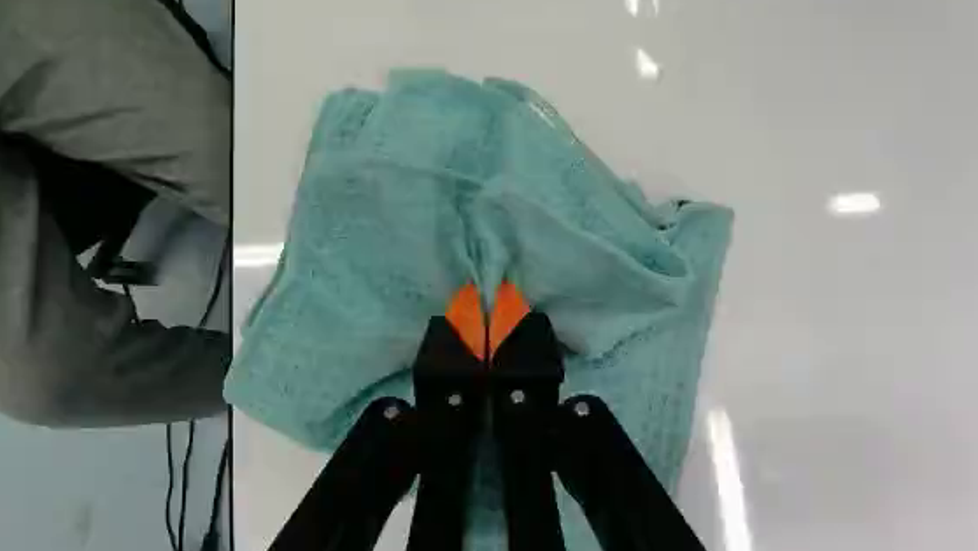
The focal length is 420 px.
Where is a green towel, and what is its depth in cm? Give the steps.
Pixel: (444, 179)
Opposite edges: (288, 239), (707, 324)
Size in the image = √((707 − 288)² + (324 − 239)²) = 428 px
Physical size ≈ 18.9 cm
Distance from the camera = focal length × physical size ÷ size in the image = 420 × 18.9 ÷ 428 = 18.5 cm
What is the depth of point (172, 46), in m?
0.46
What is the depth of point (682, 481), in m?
0.20
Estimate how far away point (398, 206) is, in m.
0.18
